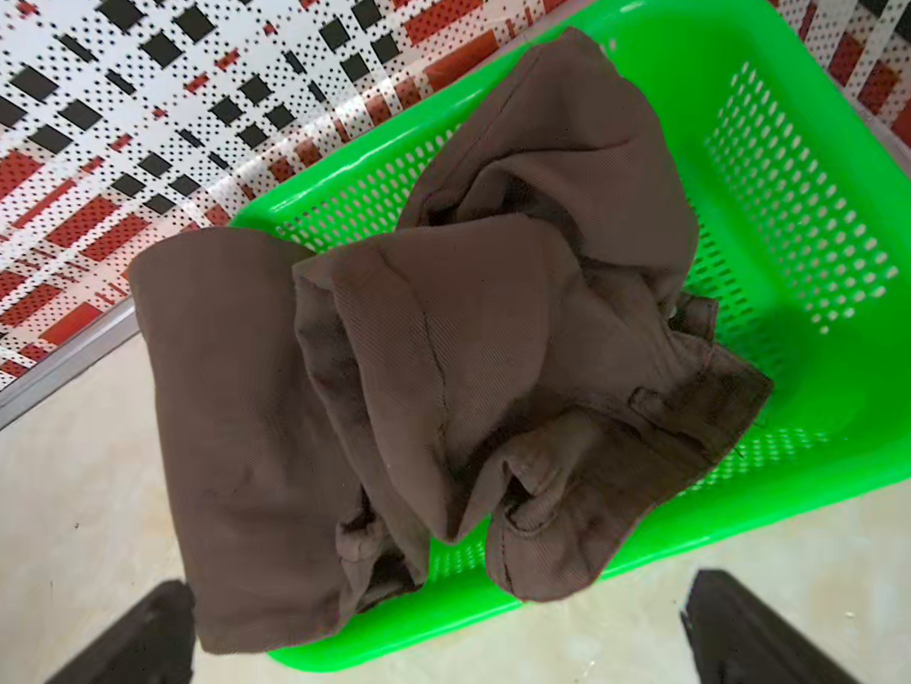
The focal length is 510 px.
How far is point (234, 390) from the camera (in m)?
0.292
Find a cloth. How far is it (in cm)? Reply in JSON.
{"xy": [466, 372], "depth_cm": 21.4}
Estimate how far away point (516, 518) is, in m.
0.210
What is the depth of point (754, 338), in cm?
31.9
